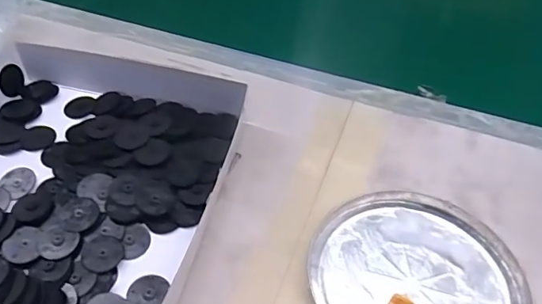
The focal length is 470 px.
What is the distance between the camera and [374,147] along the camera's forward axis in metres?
0.369

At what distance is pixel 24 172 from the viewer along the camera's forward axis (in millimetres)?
333

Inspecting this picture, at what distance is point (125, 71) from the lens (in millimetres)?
388

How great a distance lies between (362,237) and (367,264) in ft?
0.062

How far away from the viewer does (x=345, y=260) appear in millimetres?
305

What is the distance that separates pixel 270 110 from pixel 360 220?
4.85 inches

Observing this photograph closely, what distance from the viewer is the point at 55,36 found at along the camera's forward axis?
434 millimetres

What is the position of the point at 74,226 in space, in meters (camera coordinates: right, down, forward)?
(-0.130, 0.049, 0.297)

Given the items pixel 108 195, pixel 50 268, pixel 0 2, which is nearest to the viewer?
pixel 50 268

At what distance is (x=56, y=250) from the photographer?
11.33 inches

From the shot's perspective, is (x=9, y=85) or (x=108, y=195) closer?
(x=108, y=195)

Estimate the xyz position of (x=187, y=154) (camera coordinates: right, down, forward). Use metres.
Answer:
(-0.062, 0.002, 0.344)

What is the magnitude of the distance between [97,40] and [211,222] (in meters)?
0.237

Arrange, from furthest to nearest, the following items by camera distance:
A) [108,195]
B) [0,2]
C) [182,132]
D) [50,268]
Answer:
[0,2] > [182,132] > [108,195] > [50,268]

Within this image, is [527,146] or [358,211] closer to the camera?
[358,211]

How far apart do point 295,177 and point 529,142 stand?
0.618 ft

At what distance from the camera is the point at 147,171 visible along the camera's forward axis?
0.334 m

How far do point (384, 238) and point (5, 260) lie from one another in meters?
0.246

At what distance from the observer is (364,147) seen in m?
0.369

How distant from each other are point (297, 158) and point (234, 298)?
0.123 metres

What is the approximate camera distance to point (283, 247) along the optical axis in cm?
30.8

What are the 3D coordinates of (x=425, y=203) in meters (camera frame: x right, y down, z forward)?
(0.106, 0.036, 0.333)

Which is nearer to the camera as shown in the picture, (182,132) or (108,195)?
(108,195)
